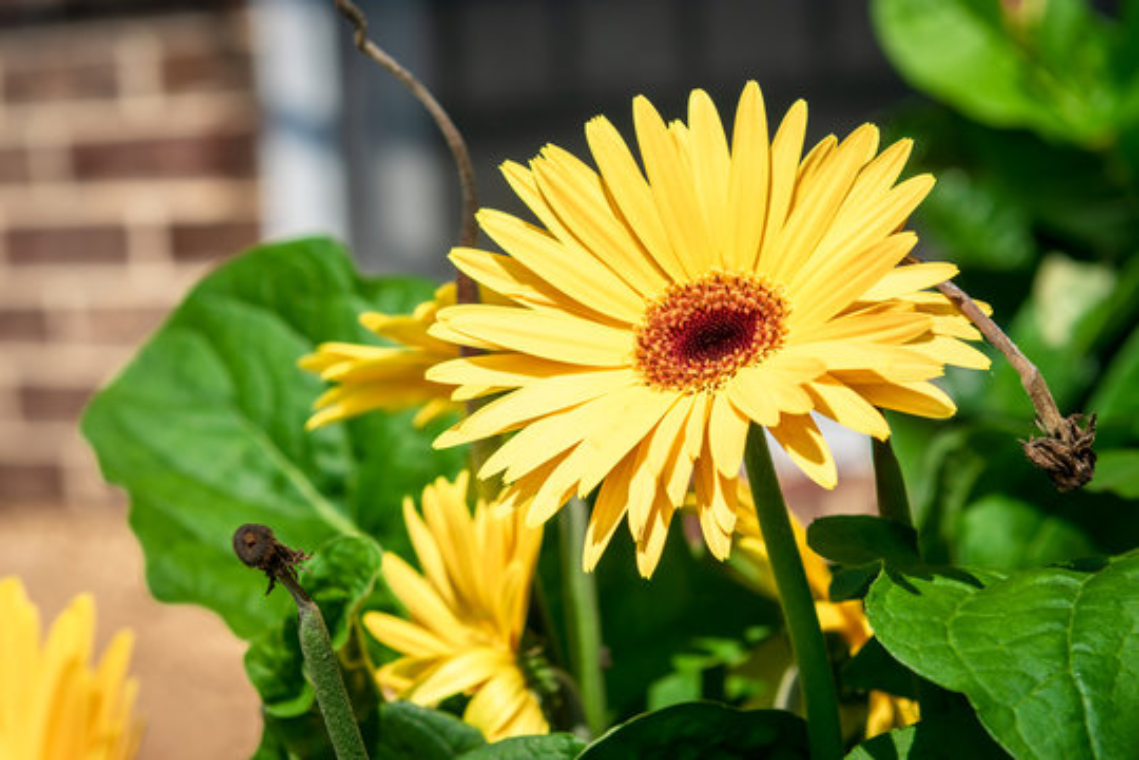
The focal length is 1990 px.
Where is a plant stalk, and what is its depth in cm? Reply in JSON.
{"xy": [581, 615], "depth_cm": 45.3}
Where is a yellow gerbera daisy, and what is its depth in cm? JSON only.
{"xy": [695, 315], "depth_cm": 42.0}
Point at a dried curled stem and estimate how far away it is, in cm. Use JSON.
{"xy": [1057, 429], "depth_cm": 38.1}
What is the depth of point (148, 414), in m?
0.604
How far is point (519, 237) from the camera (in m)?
0.409
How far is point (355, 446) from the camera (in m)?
0.589
